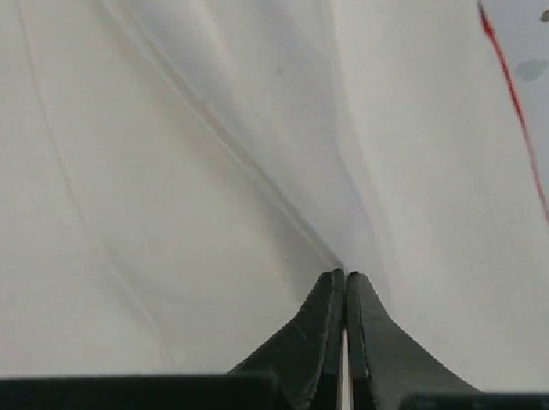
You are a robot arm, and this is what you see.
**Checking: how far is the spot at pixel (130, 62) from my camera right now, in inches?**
I'd estimate 7.6 inches.

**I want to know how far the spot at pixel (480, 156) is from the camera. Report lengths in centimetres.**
20.8 centimetres.

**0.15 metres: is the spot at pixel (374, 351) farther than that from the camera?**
No.

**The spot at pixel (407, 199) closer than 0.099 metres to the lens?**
No.

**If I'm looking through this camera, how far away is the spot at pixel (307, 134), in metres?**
Estimated at 0.199 metres.

